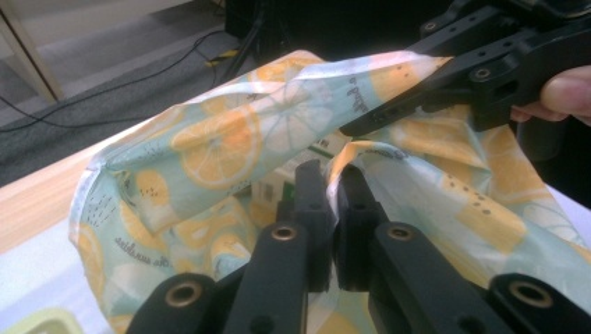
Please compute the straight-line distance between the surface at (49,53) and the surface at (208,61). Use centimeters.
Approx. 75.1 cm
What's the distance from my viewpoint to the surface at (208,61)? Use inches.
Approx. 64.4 in
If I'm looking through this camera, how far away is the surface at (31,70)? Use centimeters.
Approx. 118.1 cm
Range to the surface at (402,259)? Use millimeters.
Approx. 62 mm
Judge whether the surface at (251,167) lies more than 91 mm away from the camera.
Yes
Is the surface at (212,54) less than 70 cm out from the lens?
No
